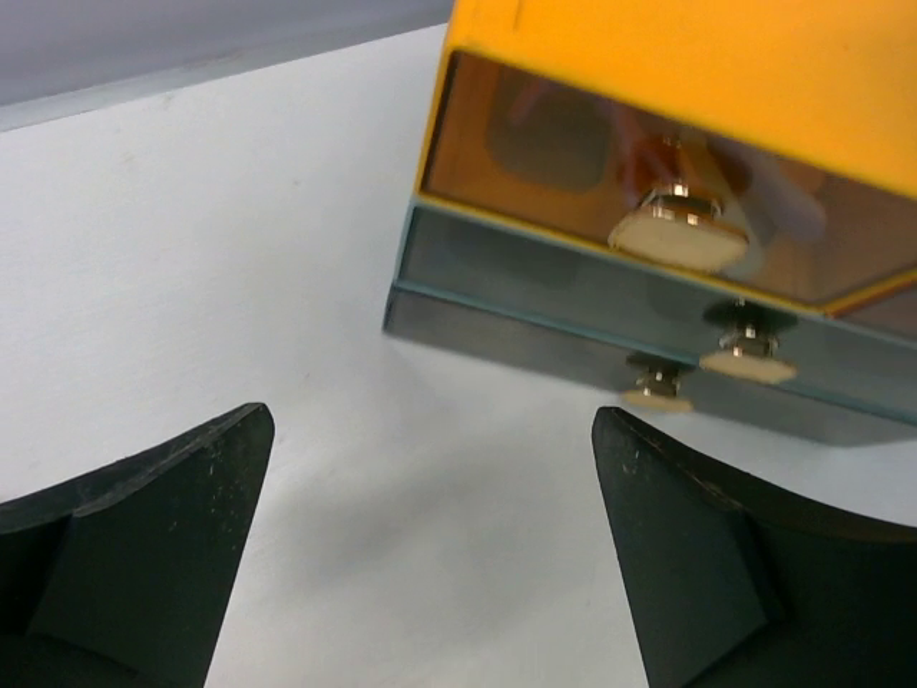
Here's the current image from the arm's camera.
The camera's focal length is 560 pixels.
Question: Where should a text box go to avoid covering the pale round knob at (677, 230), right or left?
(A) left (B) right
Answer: (A) left

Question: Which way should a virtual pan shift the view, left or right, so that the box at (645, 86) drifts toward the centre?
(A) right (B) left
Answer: (A) right

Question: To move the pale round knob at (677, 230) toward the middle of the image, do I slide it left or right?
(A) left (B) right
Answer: (A) left

